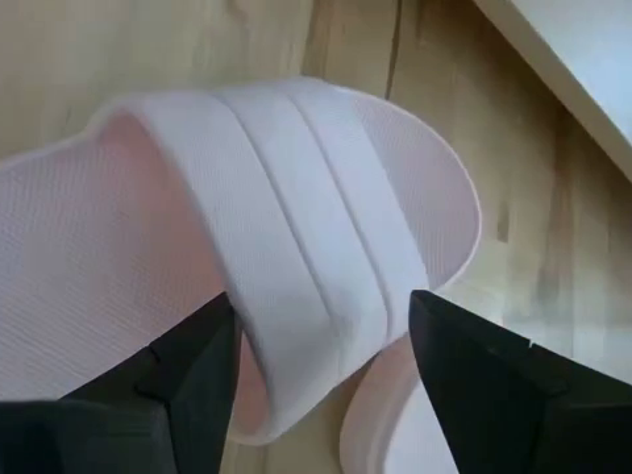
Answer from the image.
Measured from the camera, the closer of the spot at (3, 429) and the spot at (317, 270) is the spot at (3, 429).
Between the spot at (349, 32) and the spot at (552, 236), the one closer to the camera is the spot at (349, 32).
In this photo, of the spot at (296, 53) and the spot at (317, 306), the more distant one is the spot at (296, 53).
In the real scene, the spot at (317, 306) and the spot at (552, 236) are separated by 18.9cm, point to point.
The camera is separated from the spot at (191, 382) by 6.4cm.
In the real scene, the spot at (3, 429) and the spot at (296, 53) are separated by 17.5cm, point to point.
